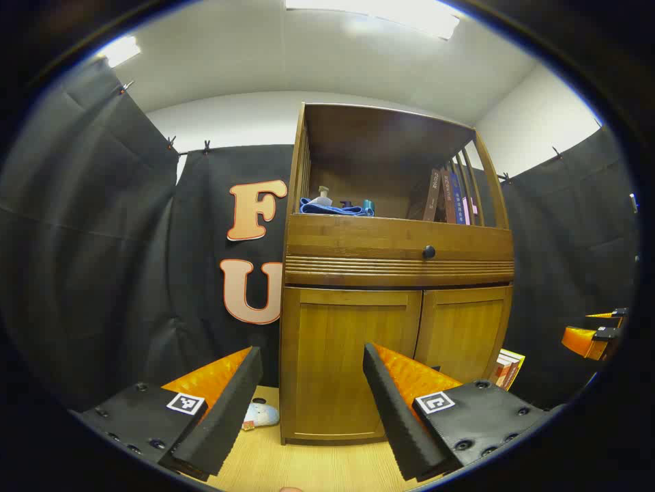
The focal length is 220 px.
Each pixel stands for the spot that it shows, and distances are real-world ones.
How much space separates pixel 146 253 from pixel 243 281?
0.476 m

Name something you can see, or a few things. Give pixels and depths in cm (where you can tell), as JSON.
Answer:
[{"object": "black knob", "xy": [429, 253], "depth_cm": 38.7}, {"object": "blue cloth", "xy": [335, 208]}, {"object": "wooden shoe cabinet", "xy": [398, 272], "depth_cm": 39.2}]

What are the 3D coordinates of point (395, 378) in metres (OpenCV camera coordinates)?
(0.039, 0.082, 0.096)

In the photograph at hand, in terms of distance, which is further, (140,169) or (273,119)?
(273,119)

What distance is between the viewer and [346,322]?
39.4cm

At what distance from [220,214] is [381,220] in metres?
0.819

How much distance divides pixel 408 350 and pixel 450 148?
0.774m

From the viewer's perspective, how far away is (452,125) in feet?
1.751

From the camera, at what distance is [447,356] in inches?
14.24

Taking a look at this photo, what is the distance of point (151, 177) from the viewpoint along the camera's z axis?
0.718 meters

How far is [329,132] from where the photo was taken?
2.194ft

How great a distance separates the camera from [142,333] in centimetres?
58.9

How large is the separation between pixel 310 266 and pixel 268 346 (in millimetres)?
684

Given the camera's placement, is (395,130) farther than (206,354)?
No

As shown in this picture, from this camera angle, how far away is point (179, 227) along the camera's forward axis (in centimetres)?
88.7

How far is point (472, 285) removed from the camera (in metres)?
0.387

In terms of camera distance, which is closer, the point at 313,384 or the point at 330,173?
the point at 313,384

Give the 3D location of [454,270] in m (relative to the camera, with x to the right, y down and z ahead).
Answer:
(0.260, 0.055, 0.389)
